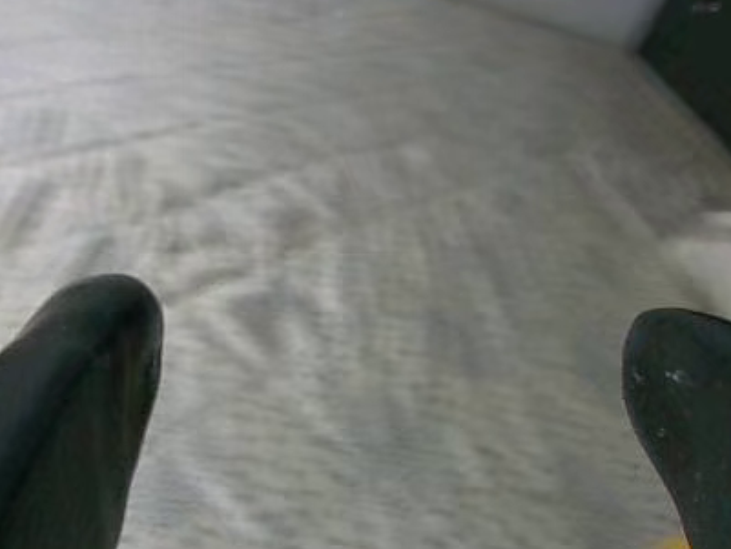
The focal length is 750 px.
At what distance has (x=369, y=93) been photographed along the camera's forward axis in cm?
94.0

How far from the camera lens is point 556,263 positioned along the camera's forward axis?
0.778 meters

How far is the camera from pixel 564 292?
2.423 feet

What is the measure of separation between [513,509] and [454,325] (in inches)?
6.96

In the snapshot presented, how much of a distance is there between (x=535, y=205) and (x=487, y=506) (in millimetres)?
451

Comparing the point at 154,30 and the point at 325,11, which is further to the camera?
the point at 325,11

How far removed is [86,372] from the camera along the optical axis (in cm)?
7.4

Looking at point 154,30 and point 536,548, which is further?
point 154,30

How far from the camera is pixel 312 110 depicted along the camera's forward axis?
85.0cm

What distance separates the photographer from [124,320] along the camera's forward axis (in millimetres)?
86

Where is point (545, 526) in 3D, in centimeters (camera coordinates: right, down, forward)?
(12.1, 16.8, 49.7)

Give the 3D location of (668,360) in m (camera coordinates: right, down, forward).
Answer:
(0.037, 0.011, 0.092)

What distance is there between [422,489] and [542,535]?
0.281 feet

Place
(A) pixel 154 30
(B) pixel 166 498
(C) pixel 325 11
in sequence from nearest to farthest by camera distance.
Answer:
(B) pixel 166 498 → (A) pixel 154 30 → (C) pixel 325 11

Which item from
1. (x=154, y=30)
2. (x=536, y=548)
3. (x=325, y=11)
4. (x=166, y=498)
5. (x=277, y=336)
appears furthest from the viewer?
(x=325, y=11)

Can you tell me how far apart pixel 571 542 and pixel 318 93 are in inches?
23.17

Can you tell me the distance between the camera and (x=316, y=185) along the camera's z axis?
729 mm

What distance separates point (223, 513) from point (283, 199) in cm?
33.8

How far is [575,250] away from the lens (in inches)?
32.05

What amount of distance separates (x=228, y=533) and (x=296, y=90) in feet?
1.916

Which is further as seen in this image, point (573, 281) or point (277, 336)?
point (573, 281)

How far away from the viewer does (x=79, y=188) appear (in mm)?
599

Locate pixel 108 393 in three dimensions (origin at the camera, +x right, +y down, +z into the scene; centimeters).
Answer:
(-2.7, 1.3, 7.9)
